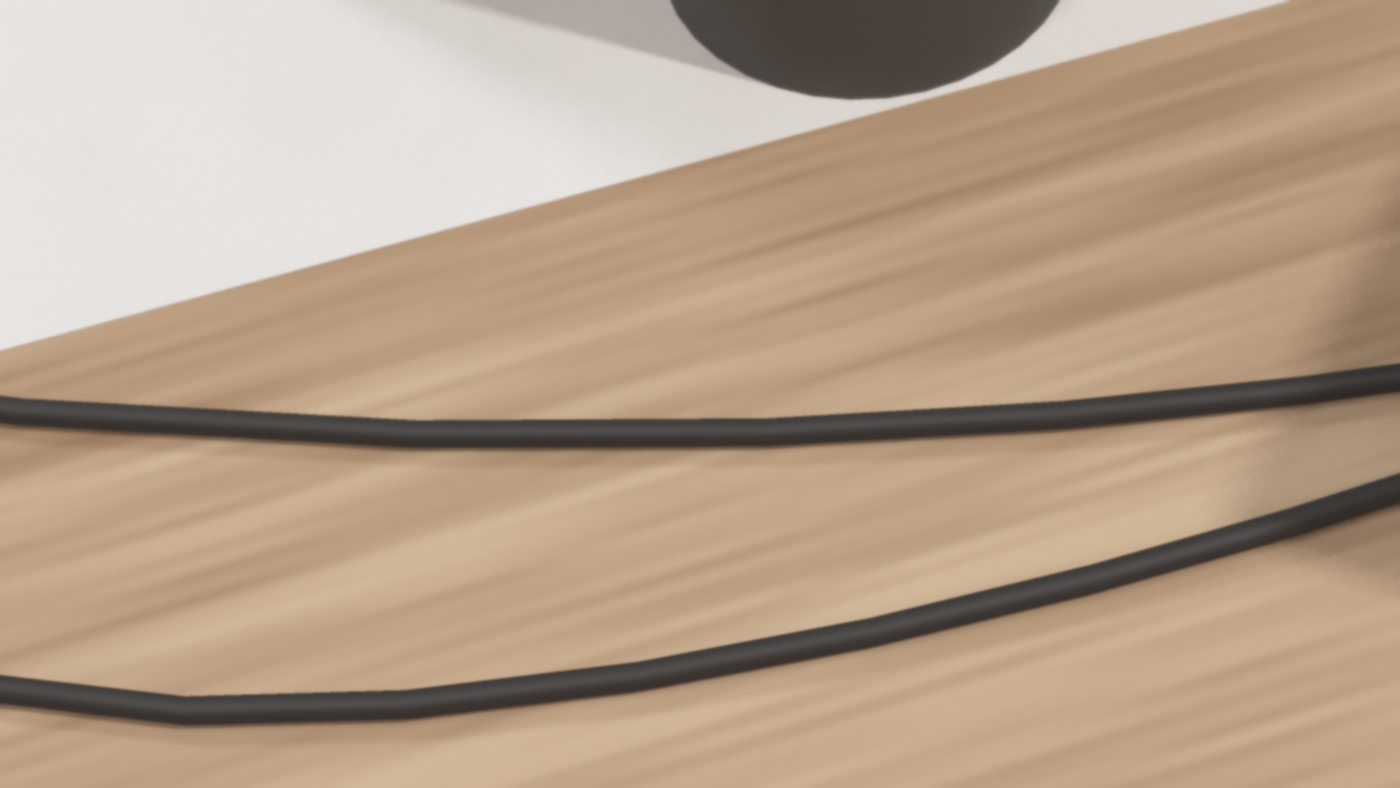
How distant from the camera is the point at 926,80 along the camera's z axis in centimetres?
44.5

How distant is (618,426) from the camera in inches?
16.29

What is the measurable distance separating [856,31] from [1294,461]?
3.30 inches

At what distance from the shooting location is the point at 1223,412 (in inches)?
16.11

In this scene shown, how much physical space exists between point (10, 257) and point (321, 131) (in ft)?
0.152

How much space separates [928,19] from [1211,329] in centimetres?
5.7

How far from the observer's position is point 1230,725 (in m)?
0.385

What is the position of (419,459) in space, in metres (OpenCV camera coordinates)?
(-0.036, 0.008, 0.418)

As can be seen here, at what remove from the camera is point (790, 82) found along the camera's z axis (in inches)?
17.61

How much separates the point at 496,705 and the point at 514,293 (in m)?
0.065

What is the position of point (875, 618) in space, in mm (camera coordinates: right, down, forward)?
(21, 27, 394)

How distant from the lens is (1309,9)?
17.69 inches

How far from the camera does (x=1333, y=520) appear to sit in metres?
0.397

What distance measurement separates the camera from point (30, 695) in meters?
0.398

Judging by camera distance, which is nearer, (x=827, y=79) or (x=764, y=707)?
(x=764, y=707)

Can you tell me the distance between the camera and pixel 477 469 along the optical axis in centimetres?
41.7

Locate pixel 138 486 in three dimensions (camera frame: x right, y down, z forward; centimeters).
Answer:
(-7.3, 1.2, 42.0)

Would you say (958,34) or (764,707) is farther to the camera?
(958,34)

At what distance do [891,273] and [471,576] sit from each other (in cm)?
7.0

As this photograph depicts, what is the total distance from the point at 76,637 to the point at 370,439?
1.77 inches
